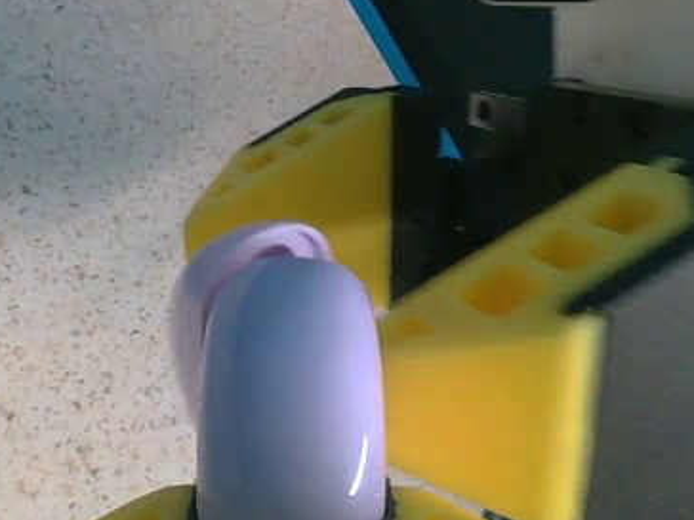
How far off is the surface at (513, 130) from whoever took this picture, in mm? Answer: 187
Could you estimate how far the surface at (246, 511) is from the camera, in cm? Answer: 7.3
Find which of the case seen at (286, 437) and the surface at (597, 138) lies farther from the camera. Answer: surface at (597, 138)
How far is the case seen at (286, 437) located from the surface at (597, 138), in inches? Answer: 4.3
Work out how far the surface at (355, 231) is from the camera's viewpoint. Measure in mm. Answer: 189
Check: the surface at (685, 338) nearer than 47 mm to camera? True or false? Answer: false
